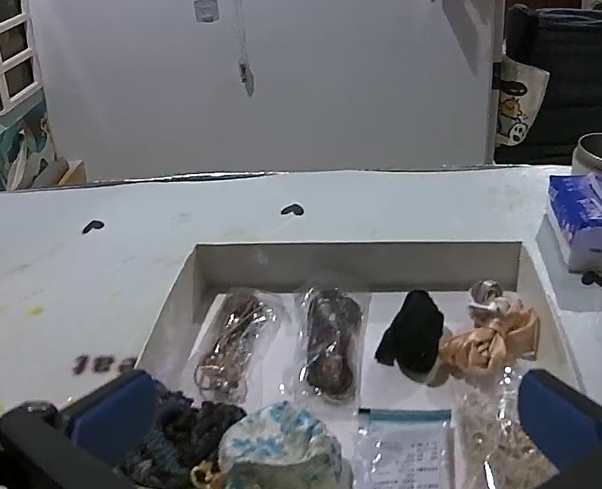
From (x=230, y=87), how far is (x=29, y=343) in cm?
94.4

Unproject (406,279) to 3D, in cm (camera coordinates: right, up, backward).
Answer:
(10.1, -3.3, -53.1)

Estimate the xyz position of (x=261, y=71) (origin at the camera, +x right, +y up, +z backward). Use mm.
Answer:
(-99, 412, -1293)

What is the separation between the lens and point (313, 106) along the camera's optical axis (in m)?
1.33

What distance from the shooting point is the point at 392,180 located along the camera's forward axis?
0.72 meters

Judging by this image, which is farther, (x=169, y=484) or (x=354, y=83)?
(x=354, y=83)

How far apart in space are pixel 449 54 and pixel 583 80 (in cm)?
38.4

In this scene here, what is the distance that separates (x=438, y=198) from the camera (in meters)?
0.67

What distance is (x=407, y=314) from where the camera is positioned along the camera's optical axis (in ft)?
1.52

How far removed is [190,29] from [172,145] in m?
0.31

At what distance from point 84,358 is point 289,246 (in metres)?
0.22

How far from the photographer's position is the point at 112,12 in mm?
1227

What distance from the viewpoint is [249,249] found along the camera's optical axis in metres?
0.54

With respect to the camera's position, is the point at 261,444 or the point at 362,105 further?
the point at 362,105

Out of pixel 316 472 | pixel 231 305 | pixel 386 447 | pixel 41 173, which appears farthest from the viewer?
pixel 41 173

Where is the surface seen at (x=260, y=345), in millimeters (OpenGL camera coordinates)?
(-36, -89, -488)

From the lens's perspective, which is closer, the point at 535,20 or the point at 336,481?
the point at 336,481

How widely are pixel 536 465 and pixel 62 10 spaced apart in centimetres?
138.0

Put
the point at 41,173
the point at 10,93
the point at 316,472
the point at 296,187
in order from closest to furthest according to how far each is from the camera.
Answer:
the point at 316,472, the point at 296,187, the point at 10,93, the point at 41,173

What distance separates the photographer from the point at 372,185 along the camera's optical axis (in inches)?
28.05

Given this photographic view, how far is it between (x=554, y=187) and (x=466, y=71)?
0.77 m

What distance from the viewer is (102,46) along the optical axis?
127.6cm

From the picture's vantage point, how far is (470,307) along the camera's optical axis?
18.14 inches
